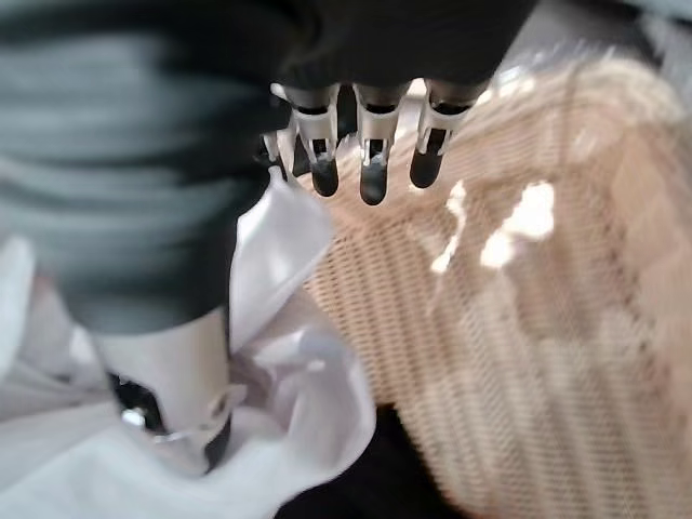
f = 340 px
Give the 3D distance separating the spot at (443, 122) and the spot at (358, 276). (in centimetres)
21.1 centimetres.
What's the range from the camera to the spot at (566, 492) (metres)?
0.243 metres.
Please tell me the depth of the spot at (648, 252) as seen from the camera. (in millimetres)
225 millimetres.
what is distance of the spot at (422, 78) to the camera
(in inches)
3.7 inches.
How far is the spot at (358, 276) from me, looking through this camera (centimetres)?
32.2 centimetres.
